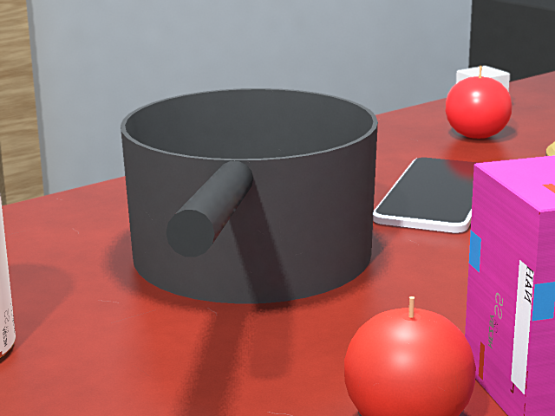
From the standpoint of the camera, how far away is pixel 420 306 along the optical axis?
0.684m

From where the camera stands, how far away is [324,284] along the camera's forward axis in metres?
0.702

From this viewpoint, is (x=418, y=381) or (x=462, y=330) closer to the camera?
(x=418, y=381)

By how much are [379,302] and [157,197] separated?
0.153 meters

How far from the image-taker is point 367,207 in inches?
28.32

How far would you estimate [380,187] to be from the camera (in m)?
0.889

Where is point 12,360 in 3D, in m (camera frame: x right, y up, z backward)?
(-0.150, -0.086, -0.625)

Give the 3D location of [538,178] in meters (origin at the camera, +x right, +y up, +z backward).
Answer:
(0.130, 0.015, -0.547)

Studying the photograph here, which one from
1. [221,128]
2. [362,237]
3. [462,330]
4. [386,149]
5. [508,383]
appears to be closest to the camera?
[508,383]

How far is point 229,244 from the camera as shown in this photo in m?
0.676

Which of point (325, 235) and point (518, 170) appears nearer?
point (518, 170)

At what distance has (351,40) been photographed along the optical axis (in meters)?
3.143

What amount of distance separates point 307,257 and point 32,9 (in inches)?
93.01

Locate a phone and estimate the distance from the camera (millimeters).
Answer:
(430, 197), 843 millimeters

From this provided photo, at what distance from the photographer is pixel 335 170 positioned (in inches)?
26.66

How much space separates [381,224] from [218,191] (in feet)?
0.928

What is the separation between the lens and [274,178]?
0.660m

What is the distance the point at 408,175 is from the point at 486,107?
134 millimetres
